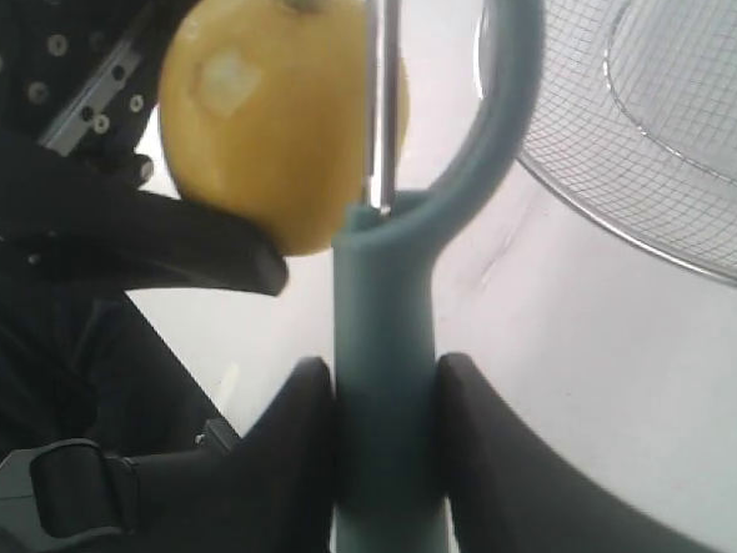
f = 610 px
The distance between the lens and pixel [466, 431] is 0.09 metres.
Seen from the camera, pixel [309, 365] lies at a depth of 0.11 metres.
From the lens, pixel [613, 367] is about 0.33 metres away.
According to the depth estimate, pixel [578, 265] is 0.36 metres from the camera.
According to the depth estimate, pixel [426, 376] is 0.11 metres from the camera.
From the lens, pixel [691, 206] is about 0.32 metres away.
